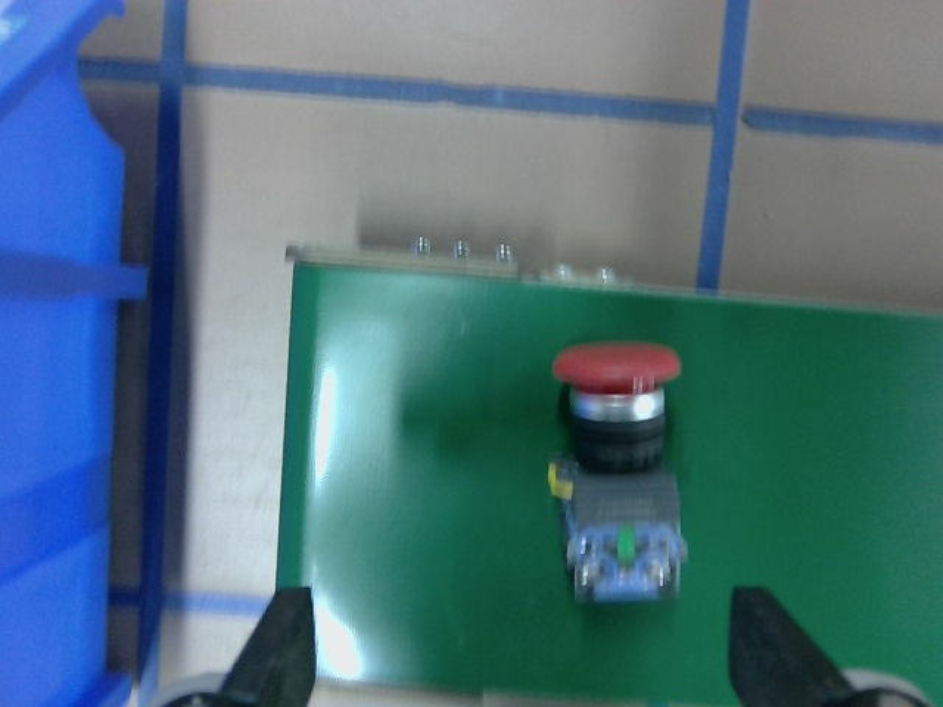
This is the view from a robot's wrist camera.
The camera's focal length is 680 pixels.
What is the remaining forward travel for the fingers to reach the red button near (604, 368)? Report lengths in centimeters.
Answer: 7.3 centimeters
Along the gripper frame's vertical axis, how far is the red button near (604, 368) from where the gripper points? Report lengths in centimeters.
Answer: Up 4.5 centimeters
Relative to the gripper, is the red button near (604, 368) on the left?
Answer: No
